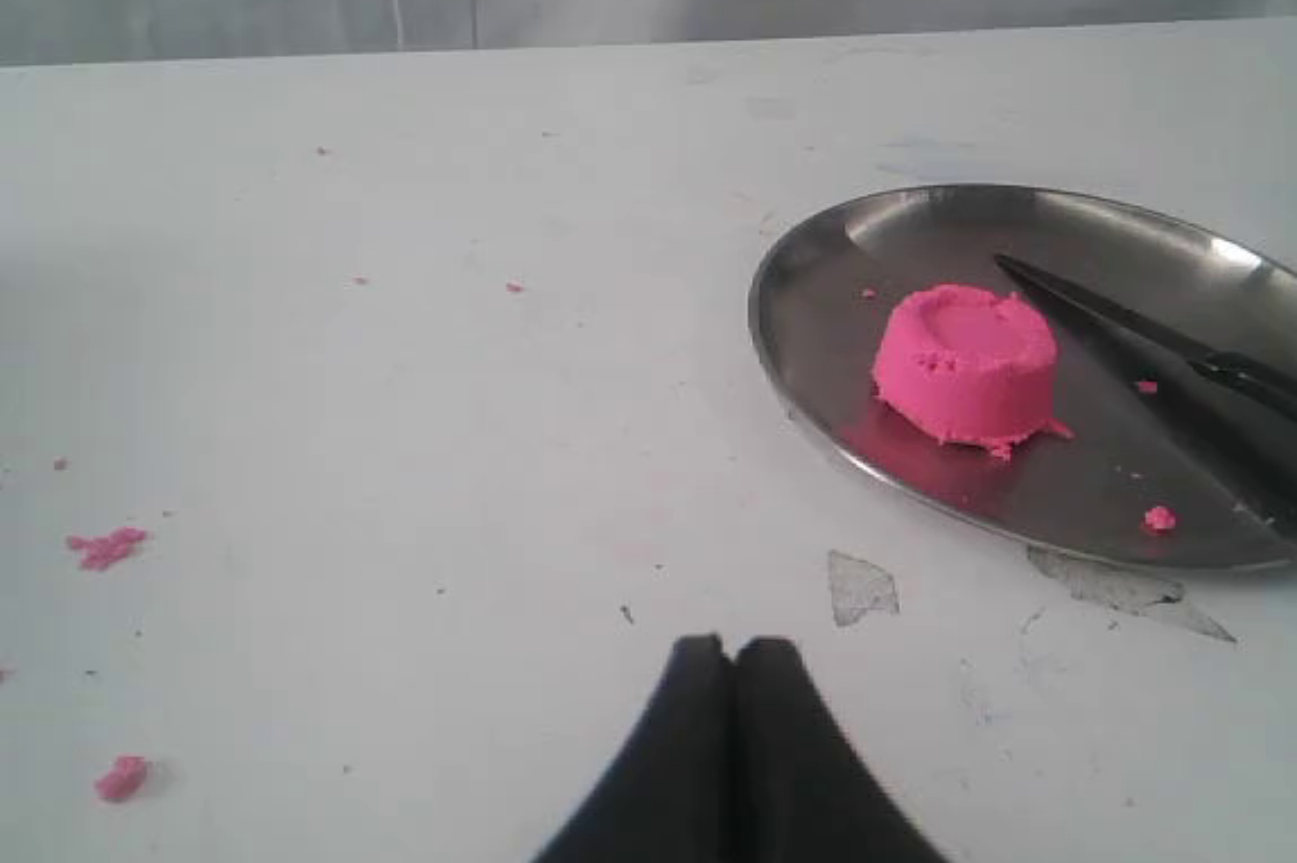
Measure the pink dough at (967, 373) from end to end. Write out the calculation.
Real size ≈ 6.4 cm
Opposite edges: (876, 389), (1056, 359)
Size in pixels = √((1056 − 876)² + (389 − 359)²) = 182 px
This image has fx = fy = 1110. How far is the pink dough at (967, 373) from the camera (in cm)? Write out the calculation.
Distance from the camera = focal length × real size / size in pixels = 1110 × 6.4 / 182 = 39.0 cm
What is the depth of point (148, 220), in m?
0.49
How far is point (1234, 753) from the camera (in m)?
0.31
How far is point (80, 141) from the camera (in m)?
0.55
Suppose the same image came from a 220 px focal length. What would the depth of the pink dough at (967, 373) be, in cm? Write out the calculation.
Distance from the camera = focal length × real size / size in pixels = 220 × 6.4 / 182 = 7.7 cm
